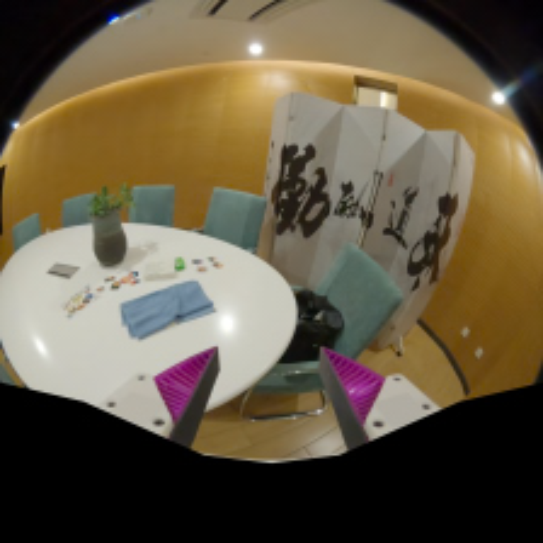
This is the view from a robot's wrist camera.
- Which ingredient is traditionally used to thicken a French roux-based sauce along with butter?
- Wheat flour.
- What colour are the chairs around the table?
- The chairs are teal.
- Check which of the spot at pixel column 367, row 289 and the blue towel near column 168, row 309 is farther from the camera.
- the spot at pixel column 367, row 289
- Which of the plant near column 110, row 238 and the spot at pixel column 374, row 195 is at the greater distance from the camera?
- the spot at pixel column 374, row 195
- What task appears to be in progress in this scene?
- It appears that a gripper is being used to handle items on the table, possibly the cloth, although the exact task is not certain.
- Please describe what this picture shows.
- The picture shows a wide-angle view of a room with a white table holding a plant, a folded cloth and various small items, surrounded by chairs, with a folding screen bearing calligraphy behind it and a gripper's two jaws in the foreground.
